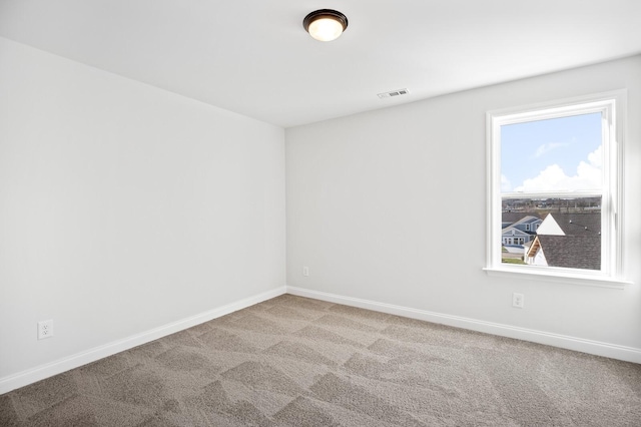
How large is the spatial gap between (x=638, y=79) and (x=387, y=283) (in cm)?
284

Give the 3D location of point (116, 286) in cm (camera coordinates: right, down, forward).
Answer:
(-179, 64, 282)

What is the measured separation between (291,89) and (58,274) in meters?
2.53

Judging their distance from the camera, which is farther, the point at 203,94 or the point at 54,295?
the point at 203,94

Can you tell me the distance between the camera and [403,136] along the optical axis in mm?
3648

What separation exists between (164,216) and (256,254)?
1.36m

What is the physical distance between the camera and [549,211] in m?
2.98

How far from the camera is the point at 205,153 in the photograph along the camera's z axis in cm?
358

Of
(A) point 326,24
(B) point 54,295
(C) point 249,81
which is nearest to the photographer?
(A) point 326,24

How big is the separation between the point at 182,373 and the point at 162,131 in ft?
7.23

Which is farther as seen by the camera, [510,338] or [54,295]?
[510,338]

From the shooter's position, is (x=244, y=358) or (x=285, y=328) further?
(x=285, y=328)

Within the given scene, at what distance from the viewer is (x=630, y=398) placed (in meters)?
2.10

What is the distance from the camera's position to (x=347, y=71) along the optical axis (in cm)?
279

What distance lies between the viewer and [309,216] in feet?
14.6

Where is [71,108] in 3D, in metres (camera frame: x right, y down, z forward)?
(-1.97, -0.83, 2.54)

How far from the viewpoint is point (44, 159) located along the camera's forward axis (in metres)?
2.40

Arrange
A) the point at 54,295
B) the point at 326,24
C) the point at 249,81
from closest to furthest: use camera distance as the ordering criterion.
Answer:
the point at 326,24 < the point at 54,295 < the point at 249,81

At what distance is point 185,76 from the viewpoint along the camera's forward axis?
286 cm

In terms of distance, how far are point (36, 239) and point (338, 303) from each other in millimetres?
3112

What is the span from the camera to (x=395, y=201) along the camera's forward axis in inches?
147

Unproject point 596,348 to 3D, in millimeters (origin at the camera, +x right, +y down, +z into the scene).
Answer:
(2301, 1124, 2682)

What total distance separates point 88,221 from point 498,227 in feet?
12.2
